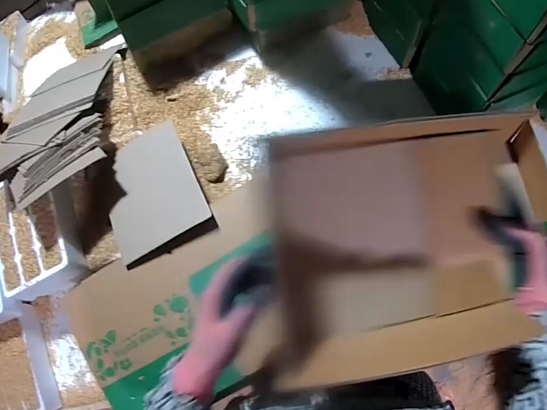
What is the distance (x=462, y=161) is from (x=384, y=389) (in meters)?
0.309

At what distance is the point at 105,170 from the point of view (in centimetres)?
67.9

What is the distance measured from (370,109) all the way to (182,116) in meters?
0.411

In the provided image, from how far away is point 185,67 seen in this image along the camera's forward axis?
32.57 inches

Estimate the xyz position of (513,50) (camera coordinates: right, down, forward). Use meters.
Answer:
(0.352, -0.223, 0.433)

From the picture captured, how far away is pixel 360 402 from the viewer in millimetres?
440

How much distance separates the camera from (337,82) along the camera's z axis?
794 mm

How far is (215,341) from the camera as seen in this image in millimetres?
356

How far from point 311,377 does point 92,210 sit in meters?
0.517

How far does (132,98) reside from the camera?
769 millimetres

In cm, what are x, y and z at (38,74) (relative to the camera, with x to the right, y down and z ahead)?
(-68.6, -36.1, 87.7)

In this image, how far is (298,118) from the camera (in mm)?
771

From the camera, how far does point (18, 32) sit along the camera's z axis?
89.1 centimetres

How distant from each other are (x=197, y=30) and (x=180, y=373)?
0.716 m

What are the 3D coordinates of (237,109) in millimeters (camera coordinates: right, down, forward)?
(-78, -206, 788)

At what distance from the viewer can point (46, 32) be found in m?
0.917
